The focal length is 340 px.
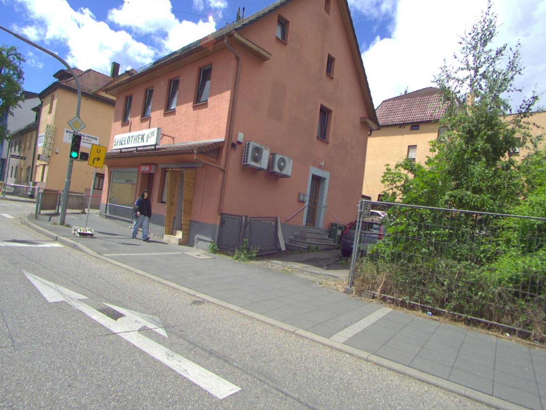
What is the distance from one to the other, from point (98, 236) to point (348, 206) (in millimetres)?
10673

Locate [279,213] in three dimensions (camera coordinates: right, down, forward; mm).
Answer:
(259, 296, 12678)

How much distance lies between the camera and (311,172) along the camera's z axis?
545 inches

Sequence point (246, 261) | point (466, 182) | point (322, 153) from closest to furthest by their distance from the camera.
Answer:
point (466, 182) < point (246, 261) < point (322, 153)

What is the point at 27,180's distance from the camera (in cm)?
3084

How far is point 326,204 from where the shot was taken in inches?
582

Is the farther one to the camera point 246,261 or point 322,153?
point 322,153

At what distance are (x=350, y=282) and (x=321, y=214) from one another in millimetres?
7069

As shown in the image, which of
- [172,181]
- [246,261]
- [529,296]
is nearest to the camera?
[529,296]

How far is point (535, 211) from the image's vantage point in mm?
6701

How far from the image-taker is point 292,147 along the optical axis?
13.0m

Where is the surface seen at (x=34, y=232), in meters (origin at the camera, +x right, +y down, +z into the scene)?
(-7.29, 0.81, 10.32)

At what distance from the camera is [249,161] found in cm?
1082

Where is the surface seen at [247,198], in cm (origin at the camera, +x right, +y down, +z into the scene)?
(-87, -22, 1147)

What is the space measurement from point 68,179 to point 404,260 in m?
27.1

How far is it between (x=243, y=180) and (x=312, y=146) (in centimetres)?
393

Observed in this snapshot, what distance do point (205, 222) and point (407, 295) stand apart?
21.2 ft

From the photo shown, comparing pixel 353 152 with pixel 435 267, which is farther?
pixel 353 152

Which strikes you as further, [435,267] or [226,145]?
[226,145]

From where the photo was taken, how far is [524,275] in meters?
5.62

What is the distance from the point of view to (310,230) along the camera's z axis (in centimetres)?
1398

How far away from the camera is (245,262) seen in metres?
9.37

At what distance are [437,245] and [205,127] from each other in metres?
8.05
